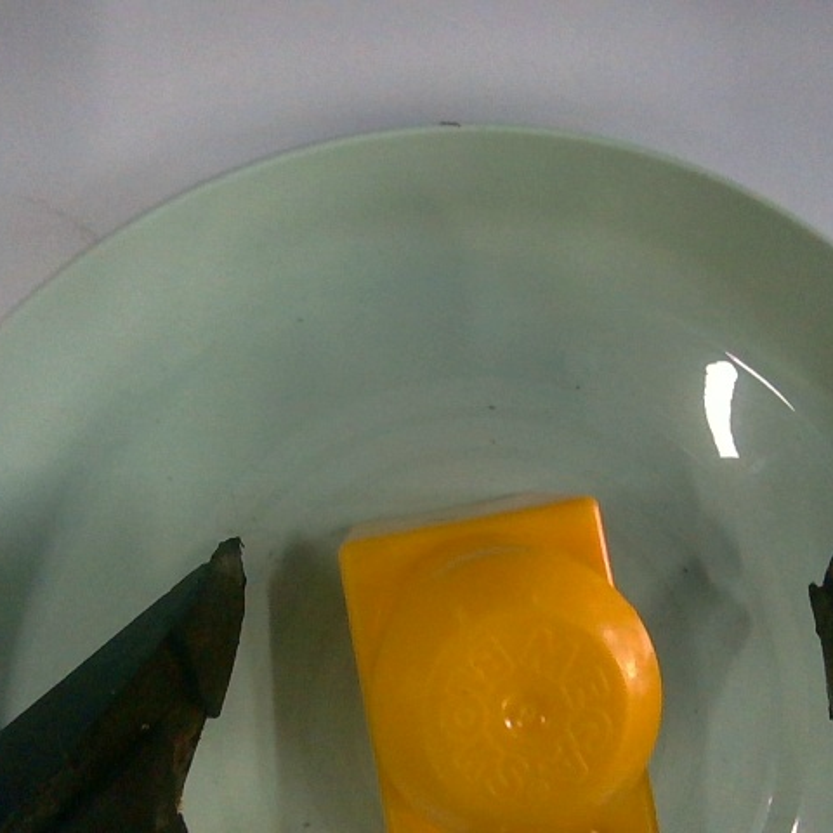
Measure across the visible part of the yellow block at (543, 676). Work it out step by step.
Physical span ~ 3.4 cm
Endpoints: (365, 707), (657, 657)
Span in the image = sqrt((657 - 365)**2 + (707 - 657)**2) = 296 px
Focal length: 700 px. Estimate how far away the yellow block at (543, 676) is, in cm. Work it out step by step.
Depth = focal length * physical span / span in the image = 700 * 3.4 / 296 = 8.0 cm
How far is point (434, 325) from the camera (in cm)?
11.5
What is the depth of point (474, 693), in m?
0.075
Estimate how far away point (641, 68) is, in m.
0.133
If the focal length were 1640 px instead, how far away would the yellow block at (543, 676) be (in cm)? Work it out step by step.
Depth = focal length * physical span / span in the image = 1640 * 3.4 / 296 = 18.8 cm
